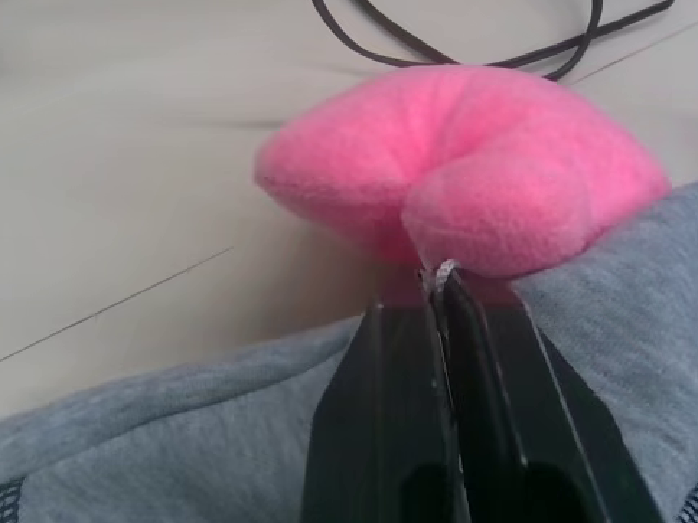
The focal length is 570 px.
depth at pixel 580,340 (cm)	9.2
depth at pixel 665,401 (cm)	9.0
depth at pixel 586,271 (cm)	9.6
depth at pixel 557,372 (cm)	6.7
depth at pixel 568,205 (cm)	10.0
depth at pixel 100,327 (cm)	16.0
